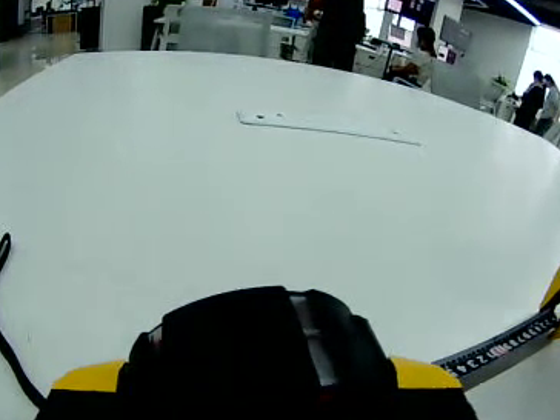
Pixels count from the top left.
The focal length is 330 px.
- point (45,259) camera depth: 6.6 inches
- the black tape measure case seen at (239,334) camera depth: 2.9 inches
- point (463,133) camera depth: 27.3 inches
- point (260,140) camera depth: 14.8 inches
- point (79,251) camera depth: 7.2 inches
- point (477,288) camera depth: 9.0 inches
